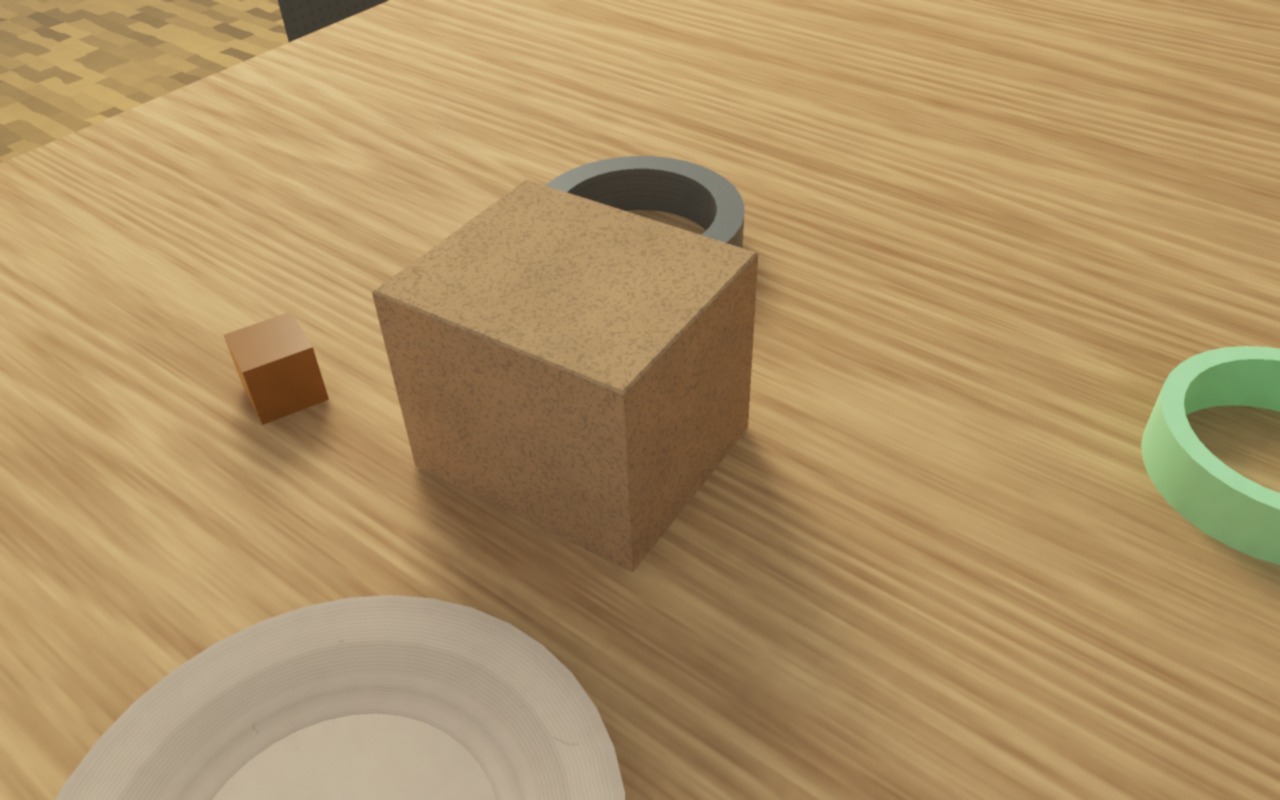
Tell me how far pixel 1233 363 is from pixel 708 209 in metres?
0.236

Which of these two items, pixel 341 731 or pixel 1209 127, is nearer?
pixel 341 731

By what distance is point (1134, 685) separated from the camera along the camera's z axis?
0.314 m

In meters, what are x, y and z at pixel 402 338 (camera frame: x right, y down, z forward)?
(-0.080, -0.021, 0.343)

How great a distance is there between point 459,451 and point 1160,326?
0.306 metres

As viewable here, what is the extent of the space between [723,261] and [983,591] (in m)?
0.141

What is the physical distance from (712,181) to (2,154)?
2.256m

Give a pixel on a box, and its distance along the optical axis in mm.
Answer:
(574, 364), 305 mm

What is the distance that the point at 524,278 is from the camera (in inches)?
13.36

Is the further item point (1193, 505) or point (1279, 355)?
point (1279, 355)

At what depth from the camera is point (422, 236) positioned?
20.24 inches

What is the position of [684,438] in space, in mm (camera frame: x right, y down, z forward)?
(15, 13, 348)

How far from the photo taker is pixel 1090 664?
0.320 meters

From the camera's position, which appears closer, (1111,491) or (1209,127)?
(1111,491)

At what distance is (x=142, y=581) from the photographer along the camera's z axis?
1.164ft

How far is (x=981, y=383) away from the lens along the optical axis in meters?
0.419

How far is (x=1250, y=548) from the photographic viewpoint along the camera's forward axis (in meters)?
0.348

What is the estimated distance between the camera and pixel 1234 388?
1.310 feet
